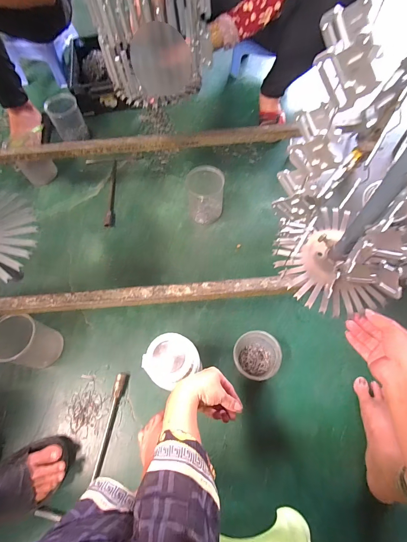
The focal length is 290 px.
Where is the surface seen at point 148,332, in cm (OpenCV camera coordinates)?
(-13.9, 15.5, 73.3)

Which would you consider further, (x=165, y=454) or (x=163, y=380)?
(x=163, y=380)

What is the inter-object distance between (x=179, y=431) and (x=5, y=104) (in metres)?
1.26

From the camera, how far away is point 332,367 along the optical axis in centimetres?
68.5

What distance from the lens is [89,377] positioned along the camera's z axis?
0.69m

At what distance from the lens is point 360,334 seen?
452 mm

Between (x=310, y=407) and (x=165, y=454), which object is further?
(x=310, y=407)

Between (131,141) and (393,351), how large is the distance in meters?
0.80

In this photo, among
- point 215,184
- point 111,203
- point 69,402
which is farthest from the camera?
point 111,203

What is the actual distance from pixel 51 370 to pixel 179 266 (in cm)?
41.3

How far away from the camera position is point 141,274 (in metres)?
0.82

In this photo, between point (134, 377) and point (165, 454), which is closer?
point (165, 454)

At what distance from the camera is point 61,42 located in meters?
1.21

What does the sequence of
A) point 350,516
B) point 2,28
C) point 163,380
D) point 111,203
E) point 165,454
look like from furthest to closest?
point 2,28
point 111,203
point 350,516
point 163,380
point 165,454

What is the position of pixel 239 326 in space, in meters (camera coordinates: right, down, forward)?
(0.092, 0.141, 0.739)

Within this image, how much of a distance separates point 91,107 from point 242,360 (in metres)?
1.07

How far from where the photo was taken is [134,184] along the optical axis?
975mm

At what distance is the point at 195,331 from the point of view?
0.73 meters

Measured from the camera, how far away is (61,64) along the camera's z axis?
1.23 meters

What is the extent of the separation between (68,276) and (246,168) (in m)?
0.65

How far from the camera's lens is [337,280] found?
1.556 ft

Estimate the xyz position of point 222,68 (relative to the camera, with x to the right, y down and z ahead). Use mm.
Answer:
(78, -821, 1177)

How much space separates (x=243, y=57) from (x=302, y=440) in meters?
1.35
